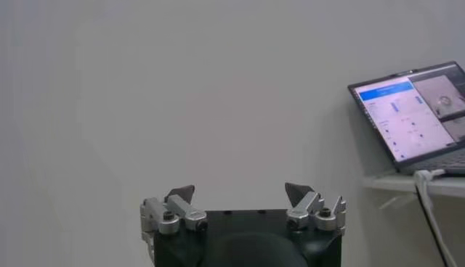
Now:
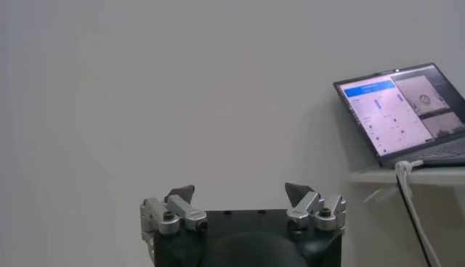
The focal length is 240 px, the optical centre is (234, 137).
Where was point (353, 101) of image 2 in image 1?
[369, 105]
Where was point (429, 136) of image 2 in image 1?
[451, 140]
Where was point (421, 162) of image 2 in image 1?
[443, 171]
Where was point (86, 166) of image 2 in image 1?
[103, 174]
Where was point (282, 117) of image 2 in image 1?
[296, 122]
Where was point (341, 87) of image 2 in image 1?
[356, 90]
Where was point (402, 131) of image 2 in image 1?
[421, 135]
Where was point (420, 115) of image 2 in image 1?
[440, 118]
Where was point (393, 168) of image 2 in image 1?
[411, 175]
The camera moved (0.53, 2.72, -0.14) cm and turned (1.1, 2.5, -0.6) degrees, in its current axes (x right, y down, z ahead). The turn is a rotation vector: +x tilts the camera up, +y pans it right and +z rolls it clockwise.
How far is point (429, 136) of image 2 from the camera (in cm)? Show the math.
In image 1: (451, 140)
Lens distortion: small
Without the rotation = (451, 140) rotated by (-1.1, -2.5, 0.6) degrees = (433, 147)
Parallax in y = 147 − 136 = 11 px
Pixels from centre = 147 − 137 = 10 px
Depth = (focal length × move down − pixels from centre × move ahead) / parallax = (240 × 2.72 − 10 × (-0.14)) / 11 = (652.8 − (-1.4)) / 11 = 654.2 / 11 = 59.5 cm
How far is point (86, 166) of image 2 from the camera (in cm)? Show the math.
In image 1: (103, 174)
Lens distortion: small
Without the rotation = (103, 174) rotated by (-1.1, -2.5, 0.6) degrees = (88, 178)
Parallax in y = 178 − 166 = 12 px
Pixels from centre = 178 − 137 = 41 px
Depth = (focal length × move down − pixels from centre × move ahead) / parallax = (240 × 2.72 − 41 × (-0.14)) / 12 = (652.8 − (-5.74)) / 12 = 658.54 / 12 = 54.9 cm
